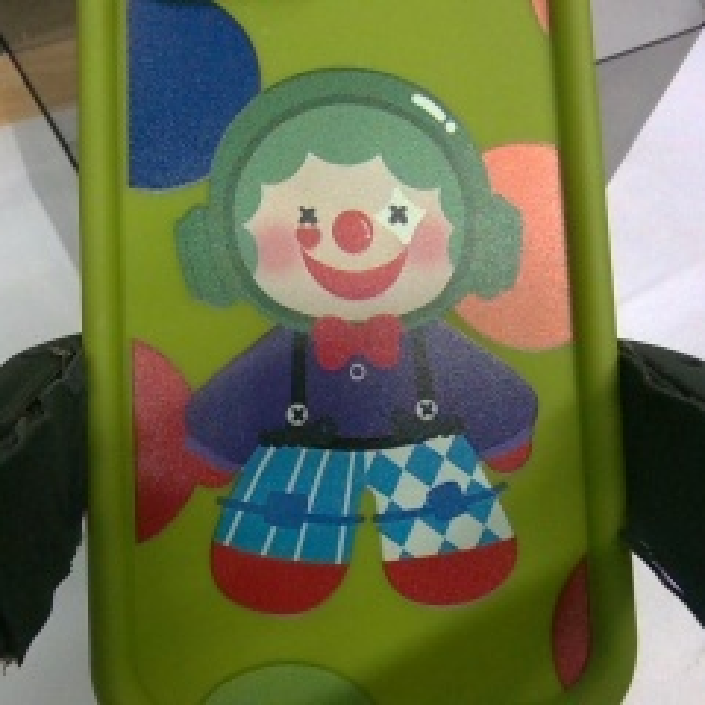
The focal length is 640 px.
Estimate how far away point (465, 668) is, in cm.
8.1
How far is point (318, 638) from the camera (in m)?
0.080
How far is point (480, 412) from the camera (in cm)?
8.3
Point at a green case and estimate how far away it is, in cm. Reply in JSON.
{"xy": [356, 492], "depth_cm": 8.1}
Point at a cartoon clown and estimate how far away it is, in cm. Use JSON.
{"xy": [353, 227], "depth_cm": 8.4}
